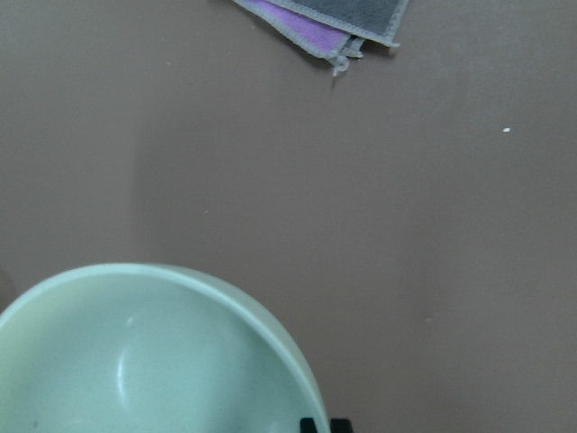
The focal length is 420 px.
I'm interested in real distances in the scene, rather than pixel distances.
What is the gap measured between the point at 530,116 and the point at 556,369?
0.15 meters

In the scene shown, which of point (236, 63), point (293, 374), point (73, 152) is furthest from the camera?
point (73, 152)

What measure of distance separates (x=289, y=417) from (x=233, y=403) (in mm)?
27

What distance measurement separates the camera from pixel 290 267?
27.7 cm

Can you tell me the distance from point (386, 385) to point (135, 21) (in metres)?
0.30

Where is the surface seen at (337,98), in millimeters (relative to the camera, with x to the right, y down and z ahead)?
(31, -75, 269)

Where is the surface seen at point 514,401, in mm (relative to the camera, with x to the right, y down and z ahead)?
(133, 110, 246)

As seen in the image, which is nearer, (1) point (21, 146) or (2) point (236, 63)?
(2) point (236, 63)

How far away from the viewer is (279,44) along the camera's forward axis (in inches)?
10.93

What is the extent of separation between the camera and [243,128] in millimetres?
284

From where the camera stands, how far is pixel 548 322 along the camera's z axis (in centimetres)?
24.1

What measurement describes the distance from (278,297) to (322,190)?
0.08 meters

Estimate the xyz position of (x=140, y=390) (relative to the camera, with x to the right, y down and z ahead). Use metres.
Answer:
(-0.068, 0.080, 0.191)

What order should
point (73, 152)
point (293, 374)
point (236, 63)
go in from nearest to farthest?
point (293, 374) → point (236, 63) → point (73, 152)

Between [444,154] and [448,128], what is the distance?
0.02m

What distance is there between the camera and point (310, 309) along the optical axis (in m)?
0.27

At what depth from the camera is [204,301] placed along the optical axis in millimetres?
191

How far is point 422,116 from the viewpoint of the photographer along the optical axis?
257 millimetres

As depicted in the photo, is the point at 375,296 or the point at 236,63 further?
the point at 236,63

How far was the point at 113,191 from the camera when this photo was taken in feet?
1.01

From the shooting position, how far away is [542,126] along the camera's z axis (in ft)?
0.79

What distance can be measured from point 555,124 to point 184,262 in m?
0.25

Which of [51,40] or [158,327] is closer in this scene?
[158,327]
